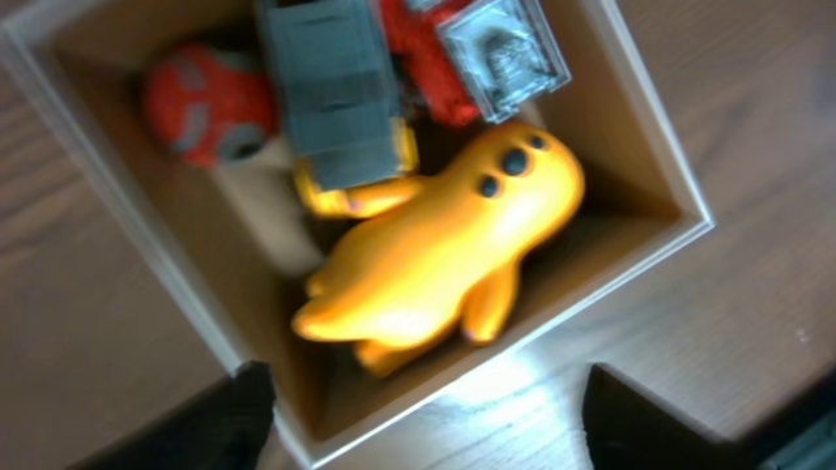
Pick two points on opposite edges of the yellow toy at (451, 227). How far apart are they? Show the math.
True size ≈ 12.9 cm
Endpoints: (365, 367), (517, 123)
Apparent size = √((517 − 365)² + (367 − 123)²) = 287 px
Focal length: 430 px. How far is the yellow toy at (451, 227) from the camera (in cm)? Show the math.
Distance from the camera = focal length × true size ÷ apparent size = 430 × 12.9 ÷ 287 = 19.3 cm
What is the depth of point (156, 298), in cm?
24.4
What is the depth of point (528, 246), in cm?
18.9
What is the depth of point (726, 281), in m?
0.28
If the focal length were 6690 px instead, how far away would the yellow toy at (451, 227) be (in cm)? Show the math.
Distance from the camera = focal length × true size ÷ apparent size = 6690 × 12.9 ÷ 287 = 300.7 cm
